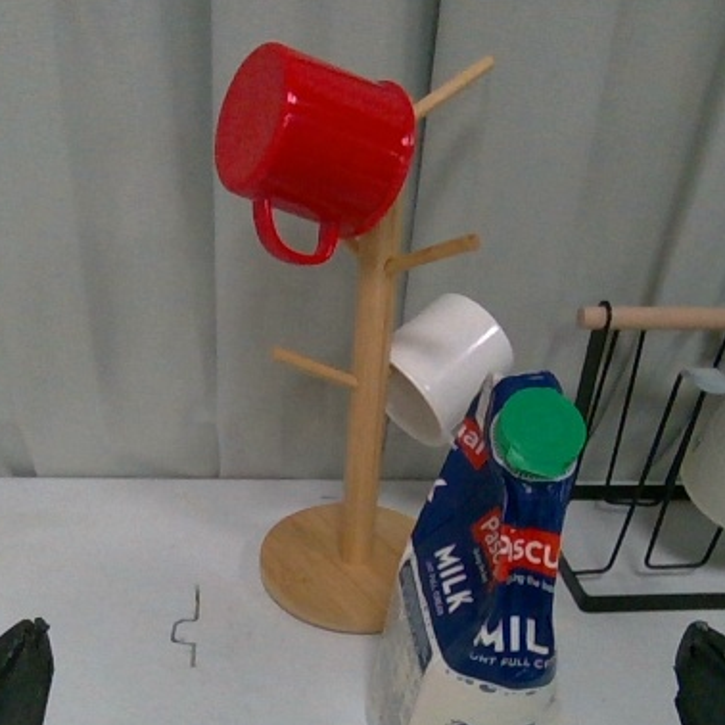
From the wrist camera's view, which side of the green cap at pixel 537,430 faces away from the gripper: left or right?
right
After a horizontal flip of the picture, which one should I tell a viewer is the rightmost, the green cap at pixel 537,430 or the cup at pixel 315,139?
the cup
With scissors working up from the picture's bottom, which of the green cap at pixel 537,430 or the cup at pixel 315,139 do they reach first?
the green cap
